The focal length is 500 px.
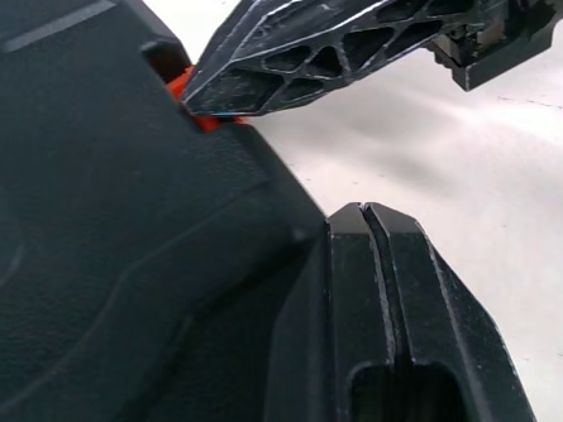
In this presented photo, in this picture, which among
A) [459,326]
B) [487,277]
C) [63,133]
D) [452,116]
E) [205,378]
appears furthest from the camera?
[452,116]

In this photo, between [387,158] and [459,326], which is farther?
[387,158]

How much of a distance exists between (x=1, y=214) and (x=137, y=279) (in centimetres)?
3.4

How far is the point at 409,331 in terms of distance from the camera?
0.061m

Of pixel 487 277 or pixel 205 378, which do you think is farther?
pixel 487 277

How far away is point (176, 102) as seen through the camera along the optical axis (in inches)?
4.72

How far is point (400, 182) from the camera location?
168mm

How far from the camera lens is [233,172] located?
110 mm

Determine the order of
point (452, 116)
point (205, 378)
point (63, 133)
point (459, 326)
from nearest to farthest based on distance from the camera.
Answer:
point (459, 326), point (205, 378), point (63, 133), point (452, 116)

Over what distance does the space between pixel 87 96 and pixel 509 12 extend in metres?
0.100

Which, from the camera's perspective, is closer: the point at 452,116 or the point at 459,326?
the point at 459,326

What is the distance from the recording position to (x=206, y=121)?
11.7 cm

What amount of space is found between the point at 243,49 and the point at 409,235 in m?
0.053

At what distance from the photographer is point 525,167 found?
0.167 metres

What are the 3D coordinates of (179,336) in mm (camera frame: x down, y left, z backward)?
(22, 18, -90)

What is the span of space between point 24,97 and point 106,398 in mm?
76

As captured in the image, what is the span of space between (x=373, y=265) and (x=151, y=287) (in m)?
0.045

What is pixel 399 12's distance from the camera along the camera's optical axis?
10.3cm

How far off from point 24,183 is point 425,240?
84 millimetres

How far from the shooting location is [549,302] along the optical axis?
5.64 inches

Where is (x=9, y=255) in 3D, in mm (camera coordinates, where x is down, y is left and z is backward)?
(9, 52, -101)

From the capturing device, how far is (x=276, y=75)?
0.355ft

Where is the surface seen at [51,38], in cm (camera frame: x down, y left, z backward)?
(-4.4, 5.9, -13.1)
